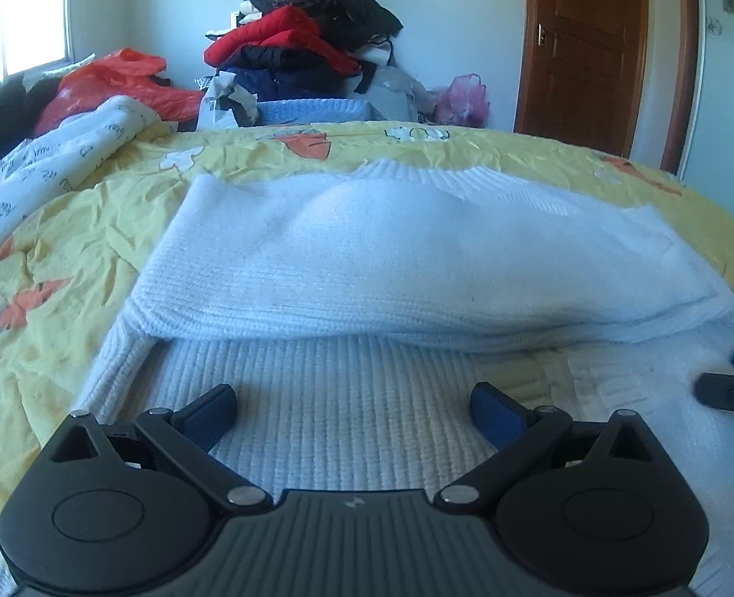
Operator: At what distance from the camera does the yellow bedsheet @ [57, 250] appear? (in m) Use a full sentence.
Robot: Relative to the camera, the yellow bedsheet @ [57, 250] sits at a depth of 0.24 meters.
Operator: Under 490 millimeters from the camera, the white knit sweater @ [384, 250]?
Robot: Yep
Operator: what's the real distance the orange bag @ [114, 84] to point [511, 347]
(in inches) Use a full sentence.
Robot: The estimated distance from point [511, 347] to the orange bag @ [114, 84] is 36 inches.
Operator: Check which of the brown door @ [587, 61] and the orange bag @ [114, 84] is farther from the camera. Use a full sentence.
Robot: As for the brown door @ [587, 61] and the orange bag @ [114, 84], the farther away is the brown door.
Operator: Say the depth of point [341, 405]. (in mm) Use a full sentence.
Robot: Point [341, 405] is at a depth of 139 millimeters.
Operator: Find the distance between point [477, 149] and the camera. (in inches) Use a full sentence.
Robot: The estimated depth of point [477, 149] from the camera is 18 inches.
